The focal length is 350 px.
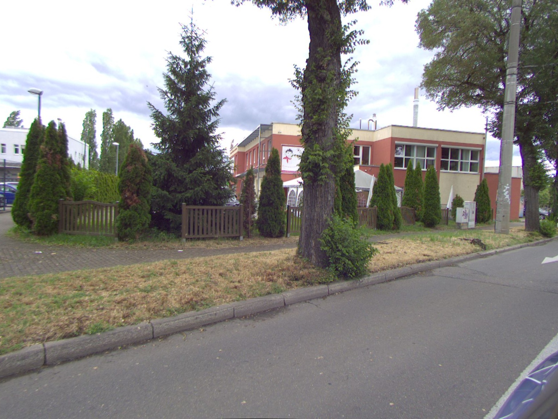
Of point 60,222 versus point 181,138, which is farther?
point 181,138

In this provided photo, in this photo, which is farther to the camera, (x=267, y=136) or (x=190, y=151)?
(x=267, y=136)

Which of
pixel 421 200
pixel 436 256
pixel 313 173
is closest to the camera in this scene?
pixel 313 173

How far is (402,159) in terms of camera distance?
107 feet

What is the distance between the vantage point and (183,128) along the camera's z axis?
1138 cm

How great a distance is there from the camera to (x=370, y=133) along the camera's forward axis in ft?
95.4

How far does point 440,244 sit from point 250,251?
259 inches

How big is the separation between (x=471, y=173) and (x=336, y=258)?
26824 mm

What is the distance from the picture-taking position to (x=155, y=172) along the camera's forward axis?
10.7 m

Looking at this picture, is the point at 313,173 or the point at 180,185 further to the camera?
the point at 180,185

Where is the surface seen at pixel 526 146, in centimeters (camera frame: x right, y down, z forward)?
(1290, -319, 1888)

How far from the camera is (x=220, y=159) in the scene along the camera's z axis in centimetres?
1128

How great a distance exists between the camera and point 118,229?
915 cm

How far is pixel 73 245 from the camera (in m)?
8.73

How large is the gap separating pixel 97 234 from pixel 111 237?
1.55ft

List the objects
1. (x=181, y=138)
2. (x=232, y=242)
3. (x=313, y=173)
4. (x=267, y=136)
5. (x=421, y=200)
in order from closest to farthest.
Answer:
(x=313, y=173) → (x=232, y=242) → (x=181, y=138) → (x=421, y=200) → (x=267, y=136)

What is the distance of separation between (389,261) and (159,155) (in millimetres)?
7671

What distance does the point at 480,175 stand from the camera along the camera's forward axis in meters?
29.1

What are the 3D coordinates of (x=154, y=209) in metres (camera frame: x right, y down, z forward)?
(-3.95, 0.01, 10.79)

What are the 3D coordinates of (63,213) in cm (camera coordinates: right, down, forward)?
(-628, 11, 974)

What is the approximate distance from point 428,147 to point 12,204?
27067mm

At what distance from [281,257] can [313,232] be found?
979 millimetres

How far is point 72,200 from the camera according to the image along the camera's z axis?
10.5 metres
